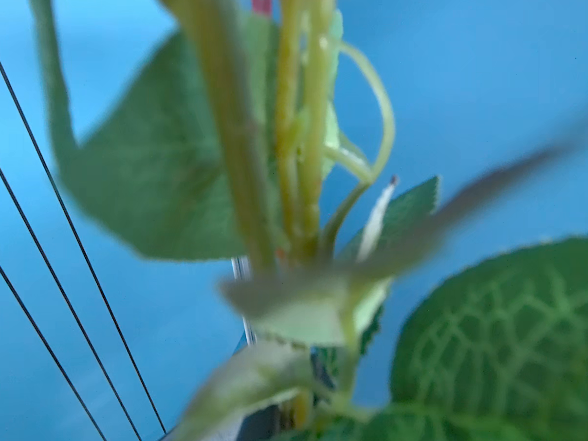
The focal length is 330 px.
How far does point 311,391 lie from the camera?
0.274 ft

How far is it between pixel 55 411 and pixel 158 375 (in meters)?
0.13

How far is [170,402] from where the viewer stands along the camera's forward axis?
1.947 ft

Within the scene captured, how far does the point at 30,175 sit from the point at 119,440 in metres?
0.42

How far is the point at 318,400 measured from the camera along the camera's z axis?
0.270 feet

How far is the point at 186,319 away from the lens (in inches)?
21.42

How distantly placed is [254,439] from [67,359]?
472mm

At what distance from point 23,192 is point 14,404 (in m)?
0.26

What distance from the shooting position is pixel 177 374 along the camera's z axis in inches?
22.78

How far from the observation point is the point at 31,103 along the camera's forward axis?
312mm

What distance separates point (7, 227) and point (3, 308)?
0.09 m

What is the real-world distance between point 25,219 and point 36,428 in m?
0.28

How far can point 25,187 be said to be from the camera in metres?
0.34

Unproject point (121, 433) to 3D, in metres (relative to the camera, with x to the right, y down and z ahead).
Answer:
(-0.272, 0.310, 0.550)

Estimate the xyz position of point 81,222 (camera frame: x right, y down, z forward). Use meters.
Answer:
(-0.249, 0.001, 0.385)

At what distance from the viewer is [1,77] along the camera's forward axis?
11.45 inches

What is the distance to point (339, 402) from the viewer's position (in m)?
0.08

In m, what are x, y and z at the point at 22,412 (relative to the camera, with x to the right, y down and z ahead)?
(-0.339, 0.220, 0.433)
